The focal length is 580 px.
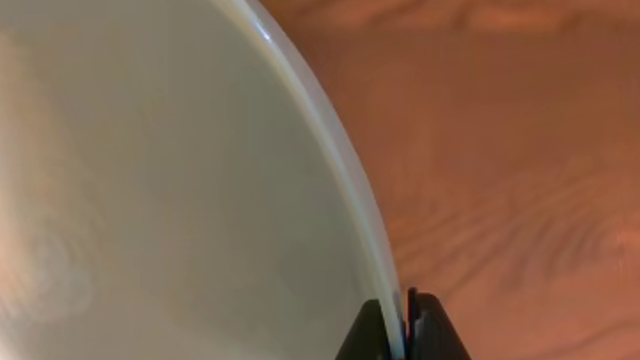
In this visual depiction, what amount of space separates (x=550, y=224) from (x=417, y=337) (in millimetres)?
355

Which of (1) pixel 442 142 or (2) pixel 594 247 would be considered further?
(2) pixel 594 247

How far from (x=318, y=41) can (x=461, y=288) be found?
0.566ft

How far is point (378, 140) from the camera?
335mm

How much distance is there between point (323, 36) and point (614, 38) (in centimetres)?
29.2

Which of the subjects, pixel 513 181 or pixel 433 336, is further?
pixel 513 181

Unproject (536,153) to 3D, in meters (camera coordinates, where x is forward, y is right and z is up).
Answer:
(0.401, 0.156, 0.019)

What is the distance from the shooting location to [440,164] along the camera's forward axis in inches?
14.01

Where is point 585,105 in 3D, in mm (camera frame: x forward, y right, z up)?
(436, 213, 59)

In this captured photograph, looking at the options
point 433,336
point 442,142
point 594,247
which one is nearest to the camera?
point 433,336

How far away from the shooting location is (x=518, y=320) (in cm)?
37.4

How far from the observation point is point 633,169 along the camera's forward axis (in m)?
0.457

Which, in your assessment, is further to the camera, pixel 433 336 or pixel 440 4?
pixel 440 4

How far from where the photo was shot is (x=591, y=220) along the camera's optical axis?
422 mm

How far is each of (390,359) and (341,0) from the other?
28.8 centimetres

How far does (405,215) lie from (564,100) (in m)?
0.183

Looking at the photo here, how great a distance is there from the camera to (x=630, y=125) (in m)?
0.462

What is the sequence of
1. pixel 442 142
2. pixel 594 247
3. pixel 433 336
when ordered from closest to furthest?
pixel 433 336, pixel 442 142, pixel 594 247

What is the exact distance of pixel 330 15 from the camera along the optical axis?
1.083 feet

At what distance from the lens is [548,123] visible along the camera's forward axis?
41.1 centimetres

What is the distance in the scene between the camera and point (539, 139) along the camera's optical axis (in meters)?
0.405

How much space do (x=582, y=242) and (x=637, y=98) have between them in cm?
15.6

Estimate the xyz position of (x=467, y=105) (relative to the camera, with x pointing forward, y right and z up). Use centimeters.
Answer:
(37.3, 9.9, 5.0)
